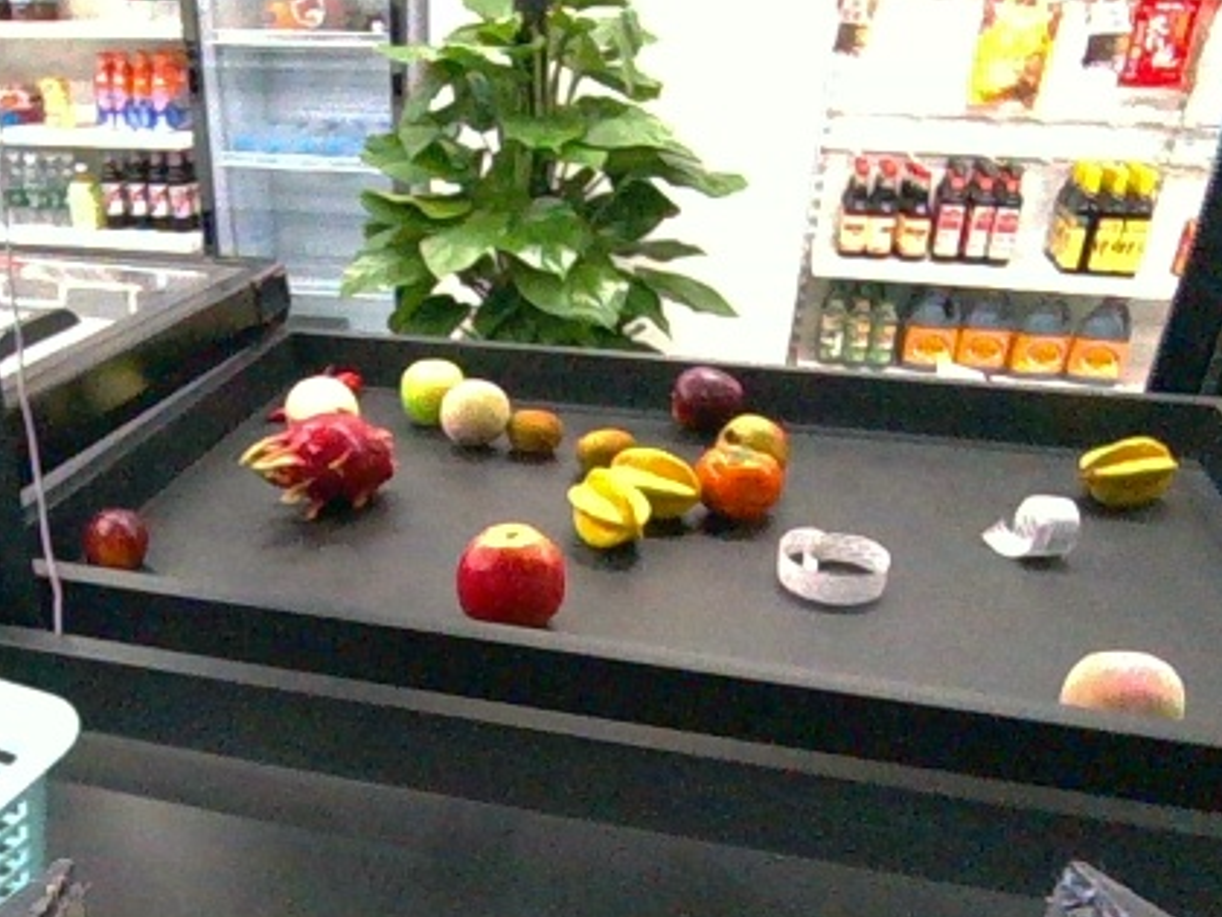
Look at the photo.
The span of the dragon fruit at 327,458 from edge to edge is nine centimetres.
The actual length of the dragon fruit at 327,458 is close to fourteen centimetres.
